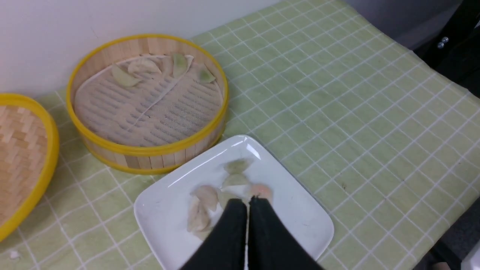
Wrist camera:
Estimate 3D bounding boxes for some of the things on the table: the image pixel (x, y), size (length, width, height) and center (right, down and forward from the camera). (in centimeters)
round bamboo steamer basket: [165, 158]; [25.7, 25.6, 6.7]; [-14.9, -5.8, 58.7] cm

